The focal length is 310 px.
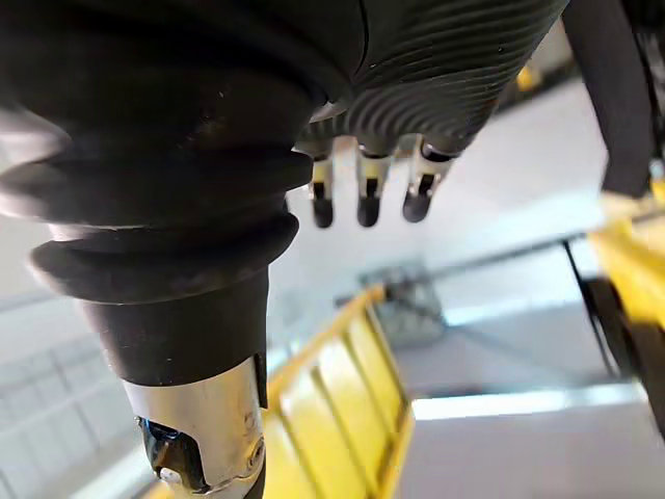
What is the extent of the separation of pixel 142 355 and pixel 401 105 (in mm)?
87

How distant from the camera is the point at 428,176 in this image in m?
0.144

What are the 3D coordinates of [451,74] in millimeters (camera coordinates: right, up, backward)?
(31, 46, -76)

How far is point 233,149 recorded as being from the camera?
55mm

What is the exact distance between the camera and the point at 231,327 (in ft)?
0.223

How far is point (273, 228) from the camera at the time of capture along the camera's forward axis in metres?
0.068

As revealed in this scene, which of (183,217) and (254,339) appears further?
(254,339)

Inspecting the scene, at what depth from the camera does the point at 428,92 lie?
82 mm

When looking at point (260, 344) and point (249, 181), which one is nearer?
point (249, 181)

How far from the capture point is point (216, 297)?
0.209ft

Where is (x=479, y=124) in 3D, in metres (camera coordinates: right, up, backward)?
(0.048, 0.043, -0.098)

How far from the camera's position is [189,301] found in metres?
0.061

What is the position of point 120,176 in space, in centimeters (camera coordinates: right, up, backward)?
(-3.0, 1.3, -4.6)

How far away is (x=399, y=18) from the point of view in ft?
0.200

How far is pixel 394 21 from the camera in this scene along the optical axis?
6.1cm

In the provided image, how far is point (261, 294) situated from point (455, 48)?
7.0 centimetres

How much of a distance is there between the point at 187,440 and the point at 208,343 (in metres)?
0.025

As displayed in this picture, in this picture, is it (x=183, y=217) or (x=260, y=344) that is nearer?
(x=183, y=217)

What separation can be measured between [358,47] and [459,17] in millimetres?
23

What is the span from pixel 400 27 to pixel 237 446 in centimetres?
10.0

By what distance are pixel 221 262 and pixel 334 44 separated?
0.045 meters
